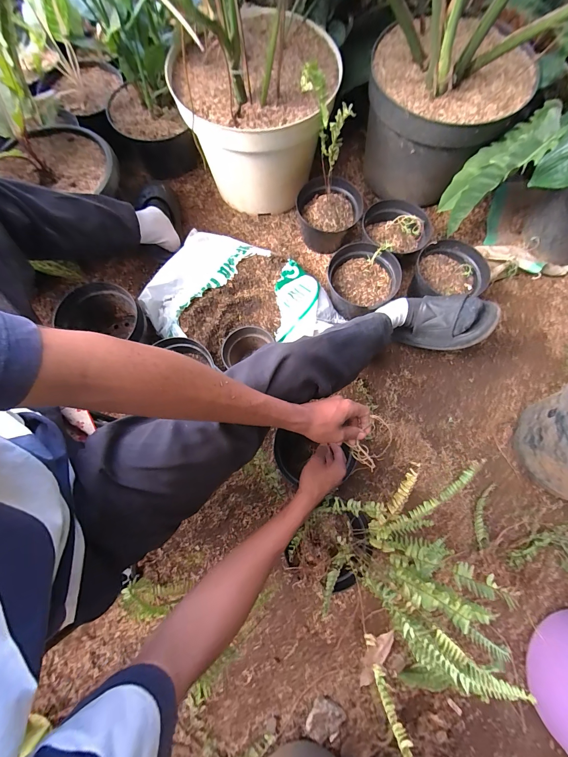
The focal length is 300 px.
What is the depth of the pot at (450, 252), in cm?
78.7
